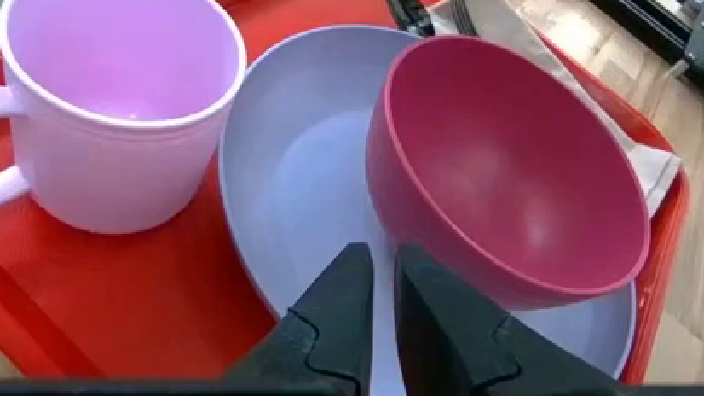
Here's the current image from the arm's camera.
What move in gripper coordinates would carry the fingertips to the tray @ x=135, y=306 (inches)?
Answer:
4in to the left, 3in down, 4in forward
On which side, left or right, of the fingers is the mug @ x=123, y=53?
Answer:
left
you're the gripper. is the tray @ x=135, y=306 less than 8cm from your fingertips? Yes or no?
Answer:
no
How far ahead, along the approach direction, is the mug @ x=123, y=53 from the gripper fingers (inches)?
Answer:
6in
